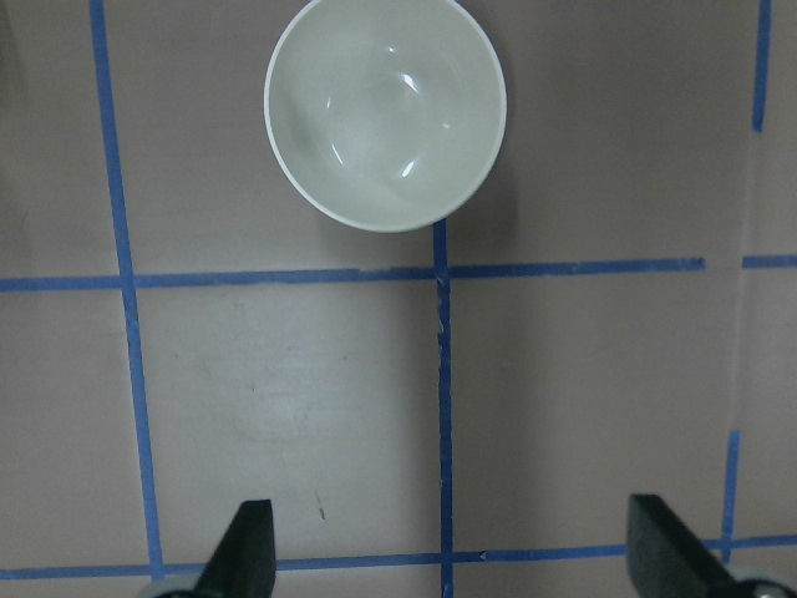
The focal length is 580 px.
**Question:** Compute the distance between the fingertips and the shallow white plate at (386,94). A rough figure will do.
**Answer:** about 337 mm

